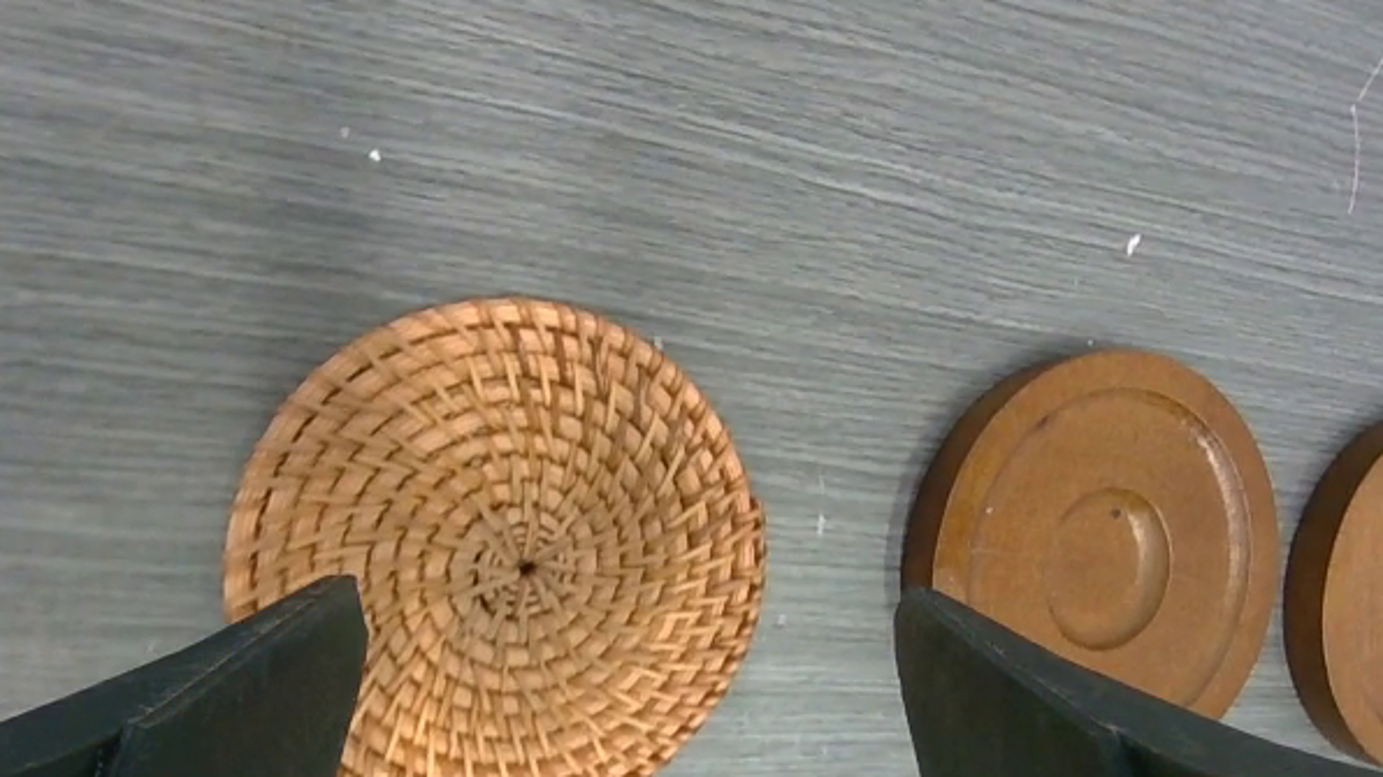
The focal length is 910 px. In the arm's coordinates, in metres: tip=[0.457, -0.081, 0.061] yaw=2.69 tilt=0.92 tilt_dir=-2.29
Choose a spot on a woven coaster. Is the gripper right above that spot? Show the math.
Woven coaster: pixel (534, 504)
Going straight down, the gripper lands at: (571, 580)
Error right in the image ~ -0.008 m
Error up in the image ~ 0.015 m
Image right, in the arm's axes = (cos(yaw), sin(yaw)) = (cos(2.69), sin(2.69)) = (-0.900, 0.436)
Image up, in the arm's axes = (-sin(yaw), cos(yaw)) = (-0.436, -0.900)
Move = error right * image right + error up * image up = -0.008 * (-0.900, 0.436) + 0.015 * (-0.436, -0.900) = (0.001, -0.017) m
Goal = tip + move = (0.457, -0.081) + (0.001, -0.017) = (0.458, -0.098) m
Distance to move = sqrt(0.001**2 + (-0.017)**2) = 0.017 m
Lined up (within 0.02 m)? 0.017 < 0.02, so yes
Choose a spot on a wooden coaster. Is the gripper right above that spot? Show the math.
Wooden coaster: pixel (1096, 504)
Going straight down, the gripper lands at: (571, 580)
Error right in the image ~ 0.133 m
Error up in the image ~ 0.015 m
Image right, in the arm's axes = (cos(yaw), sin(yaw)) = (cos(2.69), sin(2.69)) = (-0.900, 0.436)
Image up, in the arm's axes = (-sin(yaw), cos(yaw)) = (-0.436, -0.900)
Move = error right * image right + error up * image up = 0.133 * (-0.900, 0.436) + 0.015 * (-0.436, -0.900) = (-0.126, 0.044) m
Goal = tip + move = (0.457, -0.081) + (-0.126, 0.044) = (0.331, -0.037) m
Distance to move = sqrt((-0.126)**2 + 0.044**2) = 0.133 m
Lined up (within 0.02 m)? 0.133 >= 0.02, so no
